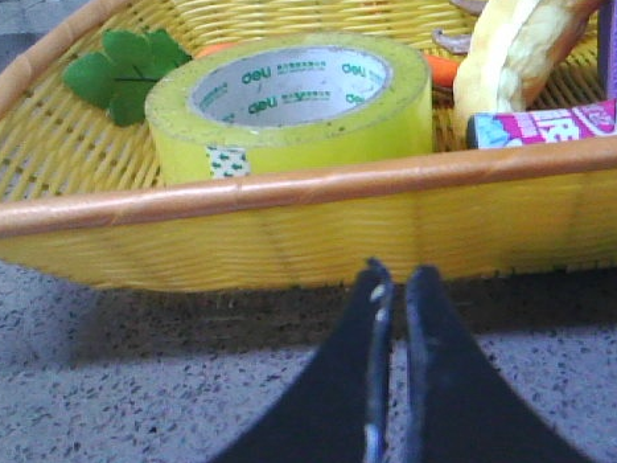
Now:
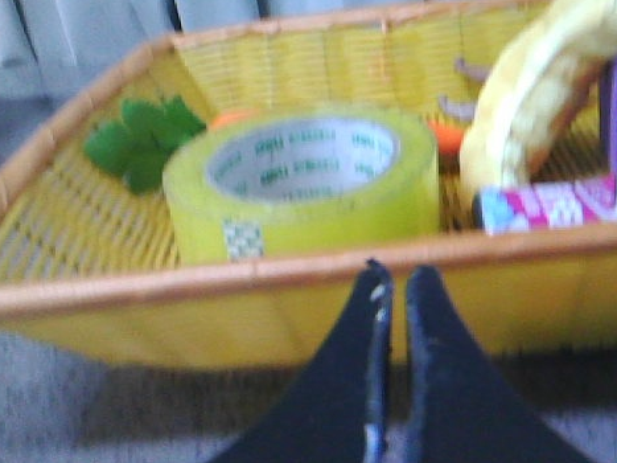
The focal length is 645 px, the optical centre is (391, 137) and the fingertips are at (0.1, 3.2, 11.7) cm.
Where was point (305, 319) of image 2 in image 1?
[294, 238]
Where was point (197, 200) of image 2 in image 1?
[181, 127]
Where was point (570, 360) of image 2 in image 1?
[563, 279]
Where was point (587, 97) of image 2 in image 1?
[586, 25]
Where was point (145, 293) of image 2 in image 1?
[124, 210]
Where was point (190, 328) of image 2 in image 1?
[174, 249]
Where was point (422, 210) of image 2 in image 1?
[414, 136]
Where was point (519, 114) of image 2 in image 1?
[516, 41]
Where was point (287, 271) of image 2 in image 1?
[272, 190]
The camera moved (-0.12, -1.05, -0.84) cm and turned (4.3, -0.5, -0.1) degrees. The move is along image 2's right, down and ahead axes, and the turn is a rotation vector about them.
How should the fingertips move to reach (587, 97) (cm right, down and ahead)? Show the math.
Match in image 1: (586, 25)
Lens distortion: small
Corrected for the turn = (586, 25) rotated by (-4.3, 0.5, 0.1) degrees = (590, 74)
Parallax in y = 74 - 97 = -23 px
Pixels from centre = 74 - 137 = -63 px
Depth = (focal length · move down - pixels from centre · move ahead) / parallax = (645 · (-1.05) - (-63) · (-0.84)) / (-23) = (-677.25 - 52.92) / (-23) = -730.17 / (-23) = 31.7 cm
Right of the camera = (x - centre x) · depth / focal length = (587 - 391) · 31.7 / 645 = 9.6 cm
Down from the camera = (y - centre y) · depth / focal length = (97 - 137) · 31.7 / 645 = -2.0 cm
Offset = (right, down, depth) - fingertips = (9.6, -2.0, 31.7) - (0.1, 3.2, 11.7) = (9.5, -5.2, 20.0) cm
Between the fingers? no
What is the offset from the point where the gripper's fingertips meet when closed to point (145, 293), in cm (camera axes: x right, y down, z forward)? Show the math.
Match in image 1: (124, 210)
Lens distortion: small
Corrected for the turn = (124, 210) rotated by (-4.3, 0.5, 0.1) degrees = (127, 259)
Parallax in y = 259 - 293 = -34 px
Pixels from centre = 259 - 137 = 122 px
Depth = (focal length · move down - pixels from centre · move ahead) / parallax = (645 · (-1.05) - 122 · (-0.84)) / (-34) = (-677.25 - (-102.48)) / (-34) = -574.77 / (-34) = 16.9 cm
Right of the camera = (x - centre x) · depth / focal length = (145 - 391) · 16.9 / 645 = -6.4 cm
Down from the camera = (y - centre y) · depth / focal length = (293 - 137) · 16.9 / 645 = 4.1 cm
Offset = (right, down, depth) - fingertips = (-6.4, 4.1, 16.9) - (0.1, 3.2, 11.7) = (-6.5, 0.9, 5.2) cm
Between the fingers? no
